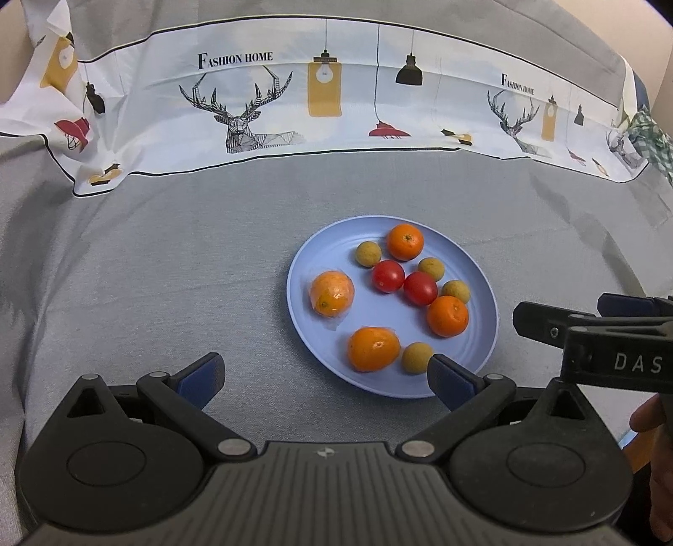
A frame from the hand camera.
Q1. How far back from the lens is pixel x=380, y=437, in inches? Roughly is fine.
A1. I'd estimate 9 in.

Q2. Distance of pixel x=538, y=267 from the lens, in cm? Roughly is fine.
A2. It's 35 cm away.

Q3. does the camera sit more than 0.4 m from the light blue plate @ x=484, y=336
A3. No.

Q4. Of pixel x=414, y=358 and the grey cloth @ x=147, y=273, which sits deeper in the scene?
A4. The grey cloth @ x=147, y=273 is deeper.

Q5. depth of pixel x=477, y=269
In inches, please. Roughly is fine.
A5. Maybe 12 in.

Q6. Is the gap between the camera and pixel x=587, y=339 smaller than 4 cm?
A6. No.

